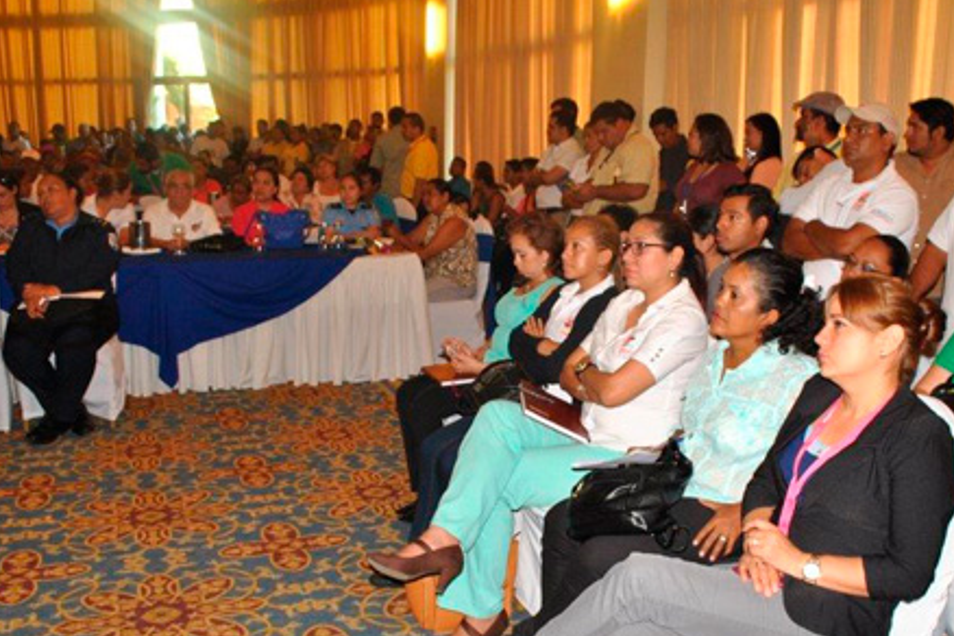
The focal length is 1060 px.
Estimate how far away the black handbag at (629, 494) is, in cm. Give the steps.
Opposite edges: (568, 499), (682, 499)
Physical size ≈ 28.8 cm
Size in pixels = 682 - 568 = 114 px
Depth = focal length × physical size / size in pixels = 1060 × 28.8 / 114 = 267.8 cm
